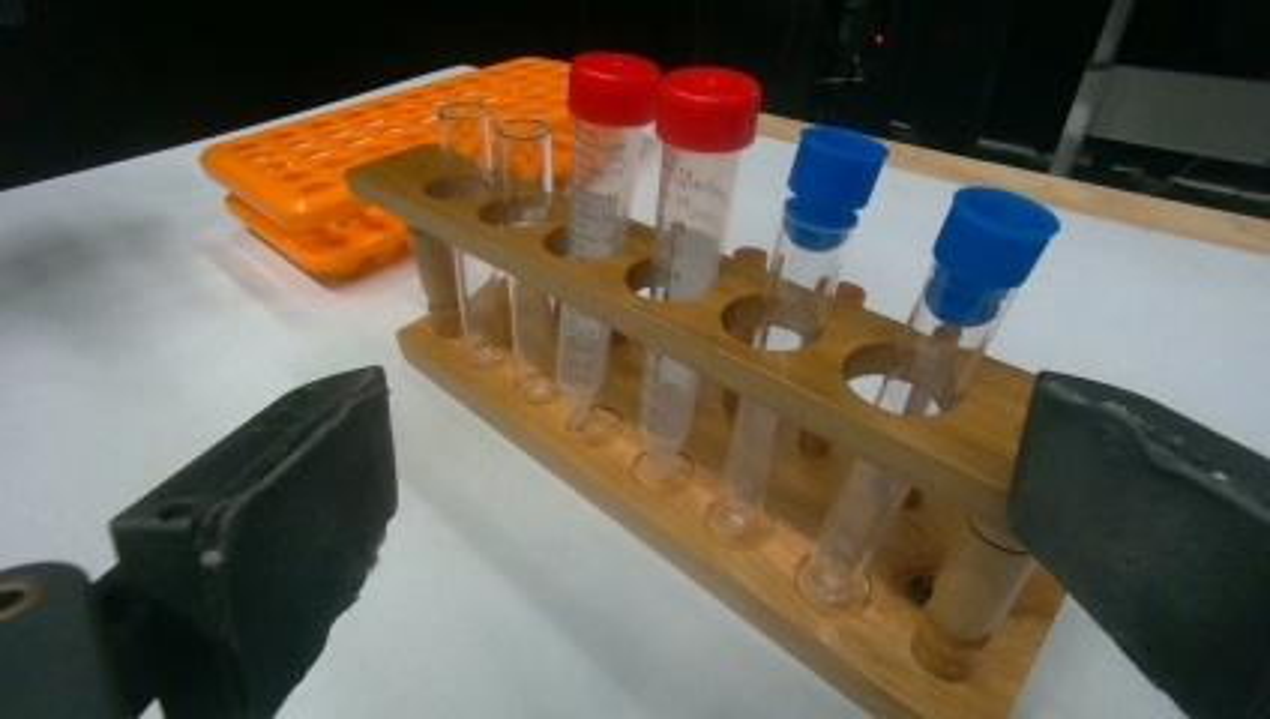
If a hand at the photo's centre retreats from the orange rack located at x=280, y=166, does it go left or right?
right
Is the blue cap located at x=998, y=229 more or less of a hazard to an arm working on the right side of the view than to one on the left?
more
